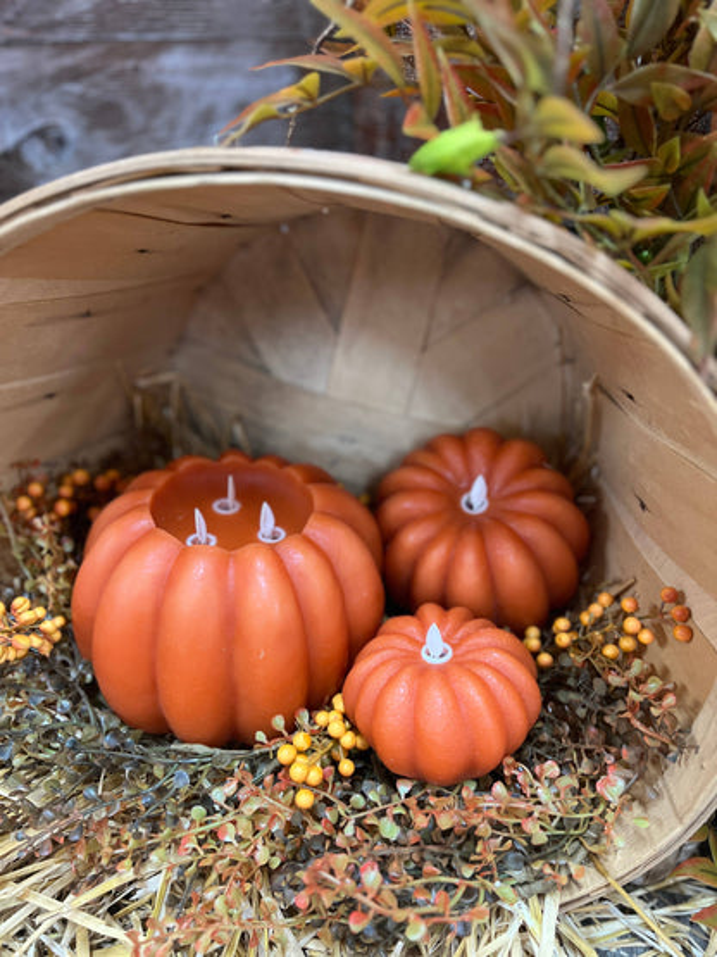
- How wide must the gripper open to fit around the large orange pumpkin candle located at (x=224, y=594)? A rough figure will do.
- 171 mm
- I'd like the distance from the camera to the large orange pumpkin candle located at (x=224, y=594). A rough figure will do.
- 796 mm
